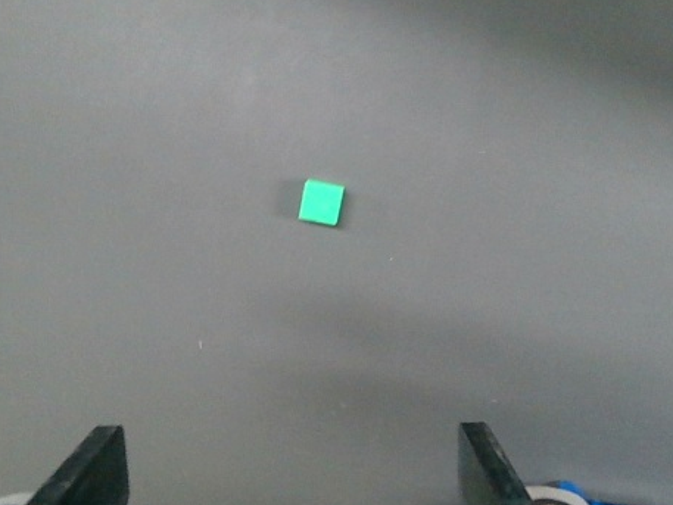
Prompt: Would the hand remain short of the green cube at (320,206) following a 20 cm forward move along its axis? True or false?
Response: true

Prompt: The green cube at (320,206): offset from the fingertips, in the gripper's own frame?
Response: right by 0.1 cm, up by 6.6 cm, forward by 37.2 cm

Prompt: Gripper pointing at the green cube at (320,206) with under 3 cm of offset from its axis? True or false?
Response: false

